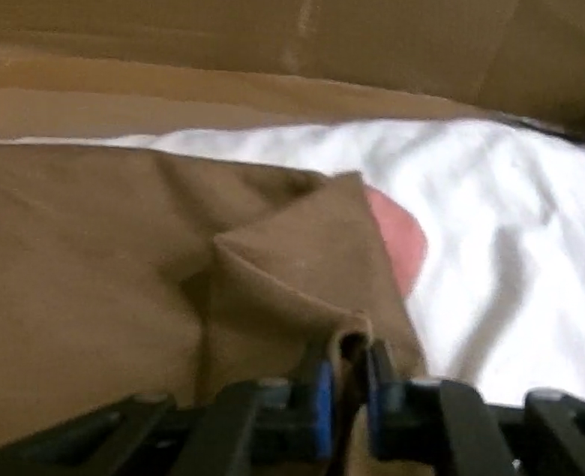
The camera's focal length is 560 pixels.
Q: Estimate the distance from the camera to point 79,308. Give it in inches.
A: 7.6 inches.
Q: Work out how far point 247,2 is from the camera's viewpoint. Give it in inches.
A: 11.3 inches.
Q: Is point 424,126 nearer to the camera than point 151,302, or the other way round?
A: Point 151,302.
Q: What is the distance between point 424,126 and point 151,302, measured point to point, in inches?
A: 6.7 inches.
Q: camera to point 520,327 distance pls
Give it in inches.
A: 8.5 inches.
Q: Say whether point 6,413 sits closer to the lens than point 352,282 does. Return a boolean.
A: True
